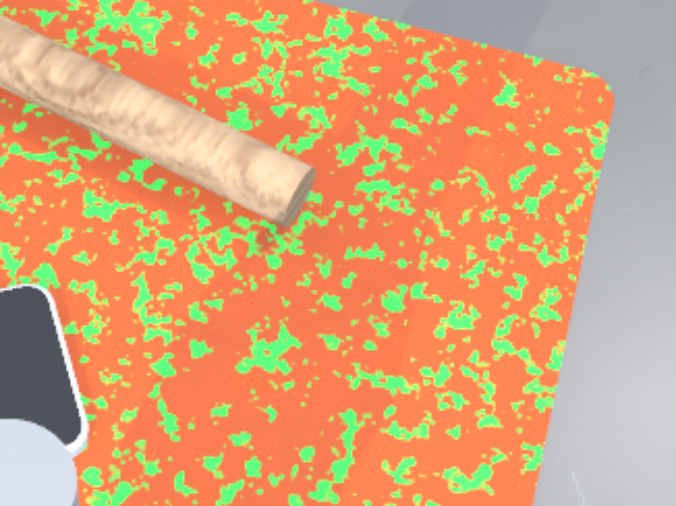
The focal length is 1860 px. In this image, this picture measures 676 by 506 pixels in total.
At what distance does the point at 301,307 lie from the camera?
685mm

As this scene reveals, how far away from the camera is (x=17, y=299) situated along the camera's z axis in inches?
26.28

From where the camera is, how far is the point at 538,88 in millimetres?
749

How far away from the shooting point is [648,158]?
2.416 ft
